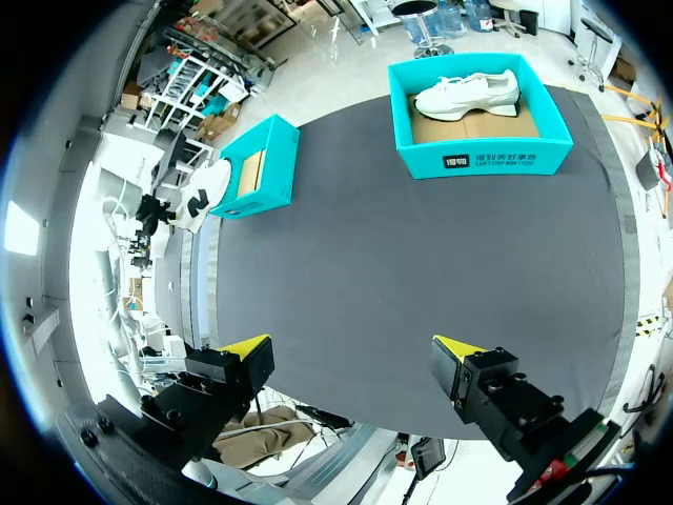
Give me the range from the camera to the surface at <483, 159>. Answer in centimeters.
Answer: 36.0 centimeters.
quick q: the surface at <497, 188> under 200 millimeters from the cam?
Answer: No.
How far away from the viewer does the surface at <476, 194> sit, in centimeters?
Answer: 42.7 centimeters.
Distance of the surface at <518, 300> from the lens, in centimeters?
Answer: 36.7 centimeters.
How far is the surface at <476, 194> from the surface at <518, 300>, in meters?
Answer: 0.252 meters.
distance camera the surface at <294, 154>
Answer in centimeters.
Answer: 69.4 centimeters.
